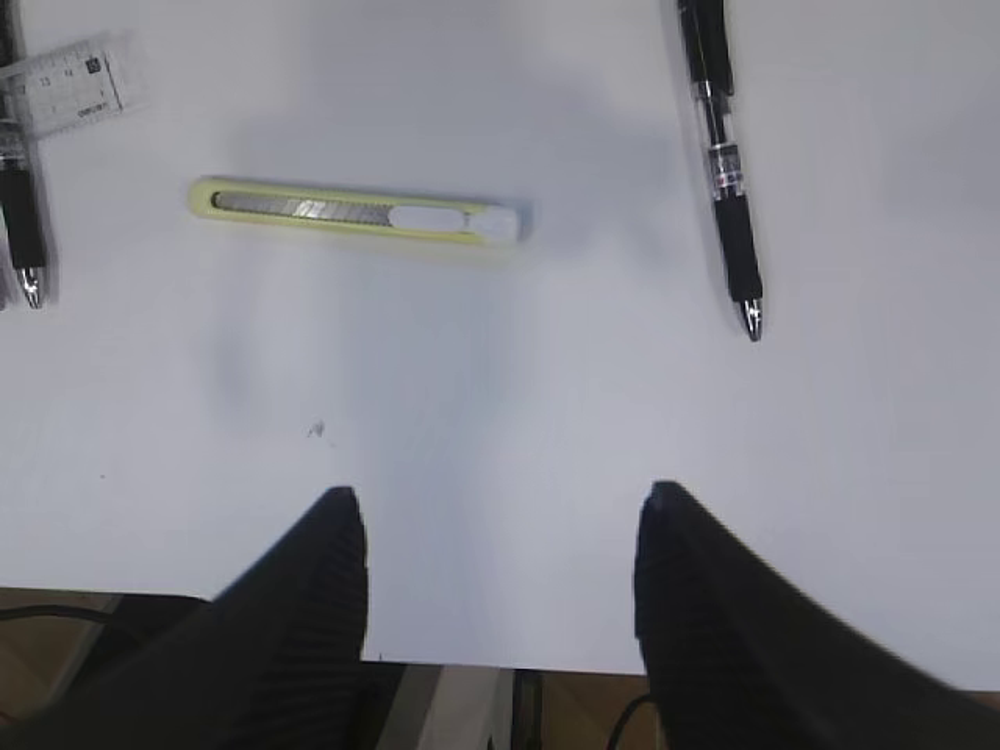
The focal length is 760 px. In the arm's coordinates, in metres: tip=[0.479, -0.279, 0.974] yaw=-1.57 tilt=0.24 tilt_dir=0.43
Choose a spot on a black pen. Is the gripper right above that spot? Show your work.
Black pen: at (19, 202)
Spot straight below the gripper: (534, 314)
Error right in the picture ~ -0.200 m
Error up in the picture ~ 0.043 m
Picture right, in the arm's axes = (cos(yaw), sin(yaw)) = (cos(-1.57), sin(-1.57)) = (0.001, -1.000)
Picture up, in the arm's axes = (-sin(yaw), cos(yaw)) = (1.000, 0.001)
Move = error right * picture right + error up * picture up = -0.200 * (0.001, -1.000) + 0.043 * (1.000, 0.001) = (0.043, 0.200) m
Goal = tip + move = (0.479, -0.279) + (0.043, 0.200) = (0.522, -0.079) m
Distance to move = sqrt(0.043**2 + 0.200**2) = 0.205 m
Lined up (within 0.02 m)? 0.205 >= 0.02, so no
